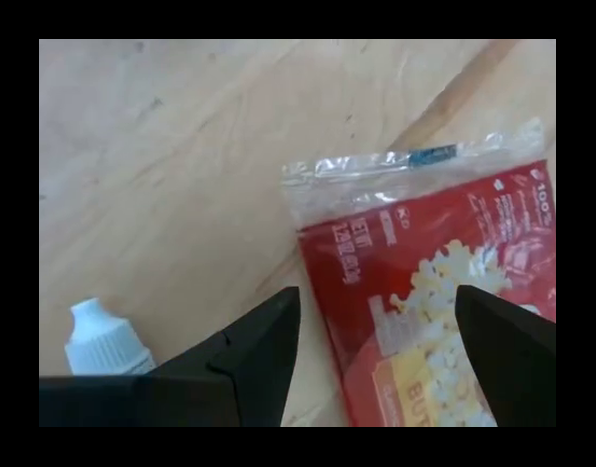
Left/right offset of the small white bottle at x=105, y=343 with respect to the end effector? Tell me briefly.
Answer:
Probably 7.3 centimeters to the left.
